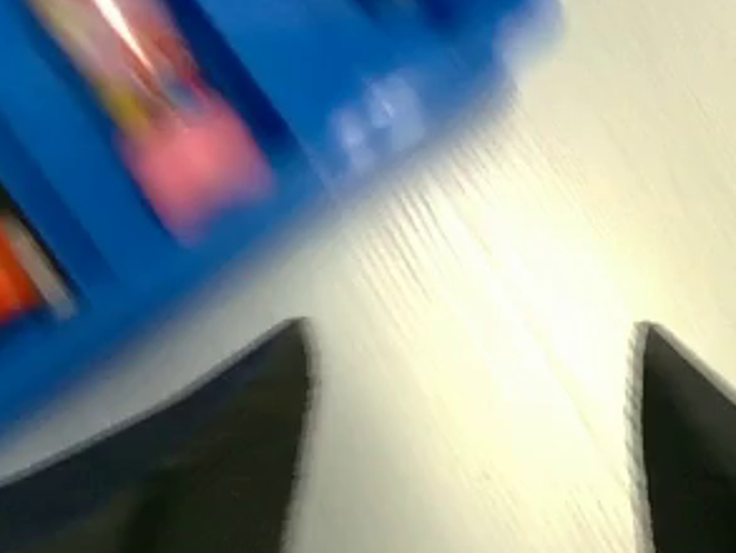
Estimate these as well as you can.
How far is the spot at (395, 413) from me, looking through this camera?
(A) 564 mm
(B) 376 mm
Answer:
(B) 376 mm
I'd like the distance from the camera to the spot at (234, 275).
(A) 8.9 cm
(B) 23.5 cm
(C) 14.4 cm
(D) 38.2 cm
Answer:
(D) 38.2 cm
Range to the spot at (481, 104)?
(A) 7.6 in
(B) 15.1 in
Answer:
(B) 15.1 in
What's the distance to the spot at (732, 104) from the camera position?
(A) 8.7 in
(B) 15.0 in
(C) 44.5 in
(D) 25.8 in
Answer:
(B) 15.0 in
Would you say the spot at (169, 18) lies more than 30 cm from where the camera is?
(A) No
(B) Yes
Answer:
(B) Yes
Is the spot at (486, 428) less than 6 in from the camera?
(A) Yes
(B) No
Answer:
(B) No
